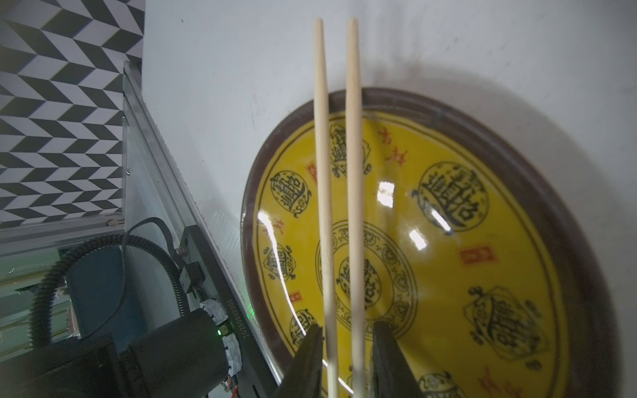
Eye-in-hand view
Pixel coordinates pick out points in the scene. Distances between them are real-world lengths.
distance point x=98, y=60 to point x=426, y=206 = 37.6 centimetres
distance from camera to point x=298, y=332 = 12.7 centimetres
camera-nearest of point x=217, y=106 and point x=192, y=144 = point x=217, y=106
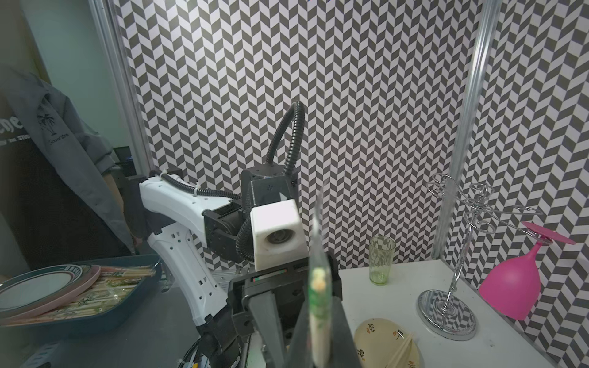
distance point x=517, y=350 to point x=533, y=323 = 7.7 centimetres
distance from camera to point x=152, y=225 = 39.5 centimetres
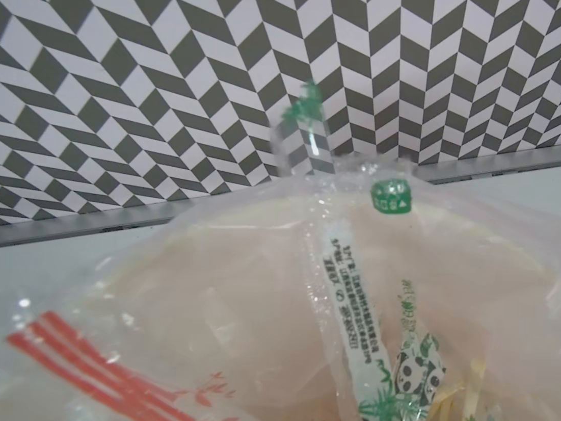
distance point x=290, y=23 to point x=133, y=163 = 24.7 centimetres
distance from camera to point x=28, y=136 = 43.2 centimetres
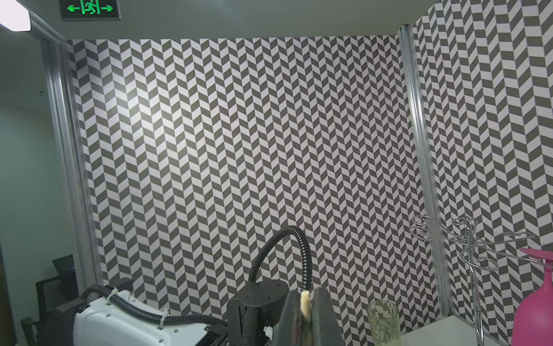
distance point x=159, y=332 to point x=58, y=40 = 68.2 centimetres
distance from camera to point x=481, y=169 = 53.2 centimetres
